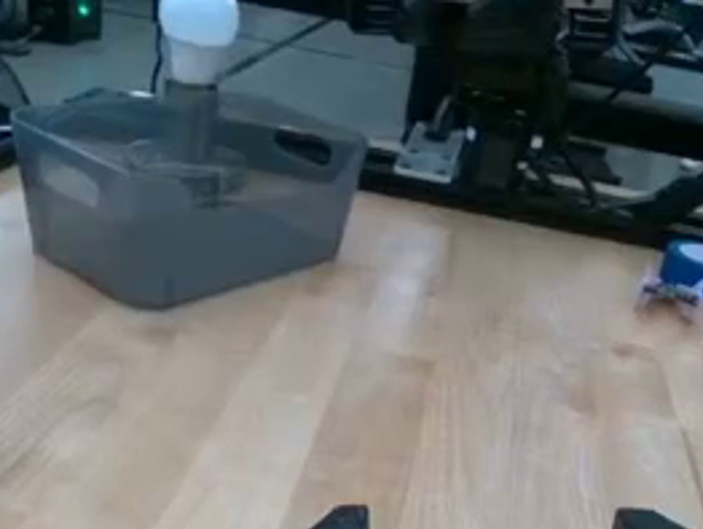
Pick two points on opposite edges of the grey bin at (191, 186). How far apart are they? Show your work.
Physical size ≈ 20.0 cm
Edge pixels: (28, 200), (352, 200)
Size in pixels = 352 − 28 = 324 px
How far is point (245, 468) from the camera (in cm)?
38.0
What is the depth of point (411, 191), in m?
0.741
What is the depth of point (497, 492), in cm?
39.4
